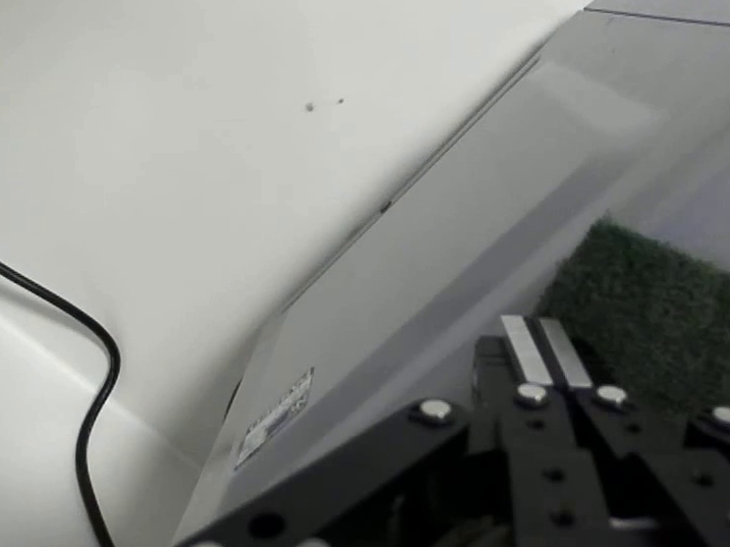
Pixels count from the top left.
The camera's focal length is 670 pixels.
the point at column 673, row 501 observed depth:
91 mm.
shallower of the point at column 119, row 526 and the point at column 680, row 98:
The point at column 680, row 98.
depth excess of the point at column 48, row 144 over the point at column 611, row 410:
291 mm.
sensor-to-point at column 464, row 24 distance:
379 mm.
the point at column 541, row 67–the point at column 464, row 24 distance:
67 mm.
